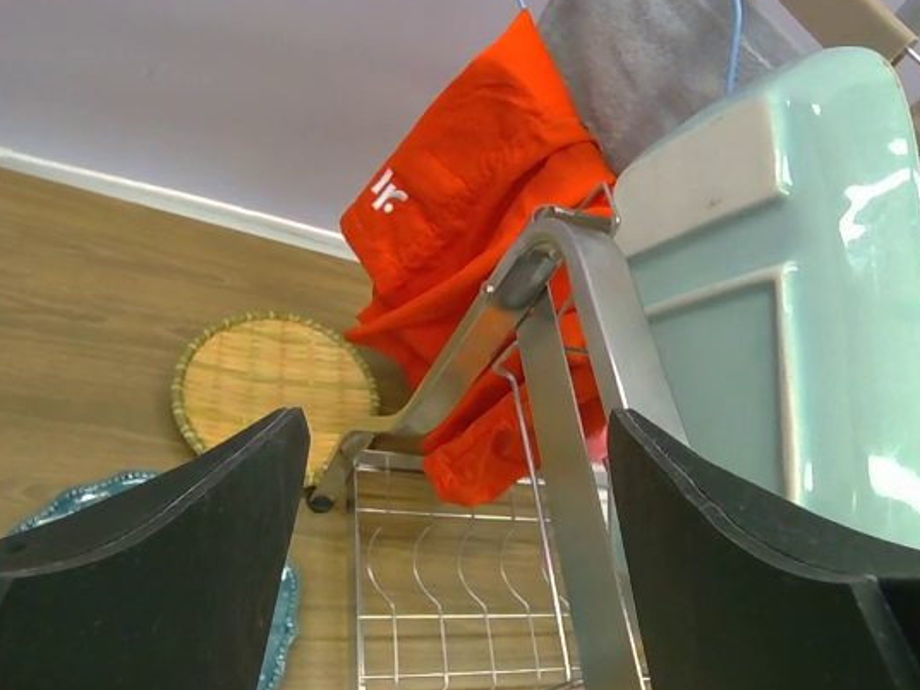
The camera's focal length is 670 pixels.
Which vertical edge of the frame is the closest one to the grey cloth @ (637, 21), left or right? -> right
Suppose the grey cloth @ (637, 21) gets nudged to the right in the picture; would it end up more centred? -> no
